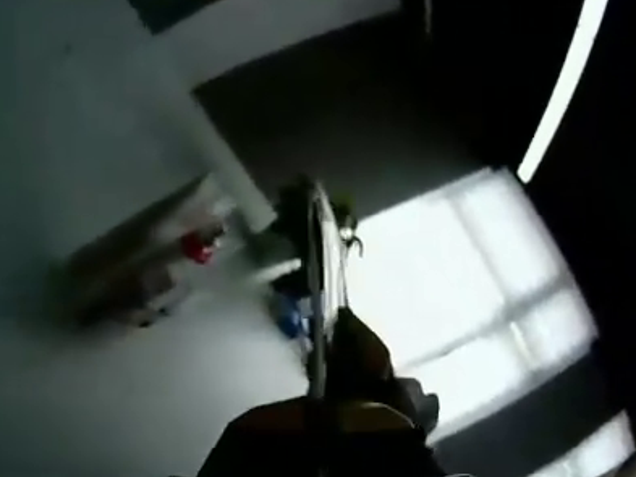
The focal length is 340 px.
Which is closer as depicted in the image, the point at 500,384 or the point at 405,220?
the point at 500,384

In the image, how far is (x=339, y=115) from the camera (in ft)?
9.99

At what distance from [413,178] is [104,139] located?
2574 mm

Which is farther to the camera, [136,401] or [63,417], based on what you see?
[136,401]

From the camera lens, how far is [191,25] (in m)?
2.16

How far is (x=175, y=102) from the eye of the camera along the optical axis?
866 millimetres

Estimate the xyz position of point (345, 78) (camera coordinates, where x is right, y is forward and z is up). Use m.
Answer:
(0.285, 3.206, 1.621)

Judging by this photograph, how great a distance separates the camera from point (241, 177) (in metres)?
1.44

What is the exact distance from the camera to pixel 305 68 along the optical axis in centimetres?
323.3

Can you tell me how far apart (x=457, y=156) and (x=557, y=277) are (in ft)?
4.40

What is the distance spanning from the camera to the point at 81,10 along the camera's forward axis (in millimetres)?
428

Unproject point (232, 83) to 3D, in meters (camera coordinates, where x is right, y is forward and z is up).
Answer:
(-0.841, 3.099, 1.553)

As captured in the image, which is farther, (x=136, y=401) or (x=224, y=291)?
(x=224, y=291)

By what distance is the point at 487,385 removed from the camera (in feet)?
6.86

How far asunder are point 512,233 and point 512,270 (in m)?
0.32

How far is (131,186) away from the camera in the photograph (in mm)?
463

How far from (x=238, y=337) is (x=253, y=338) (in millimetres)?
88

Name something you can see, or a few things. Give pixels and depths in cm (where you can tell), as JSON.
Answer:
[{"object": "holder", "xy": [138, 277], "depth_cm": 25.4}, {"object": "red cap", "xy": [198, 244], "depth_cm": 30.3}, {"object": "thin flat packet", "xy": [318, 274]}]
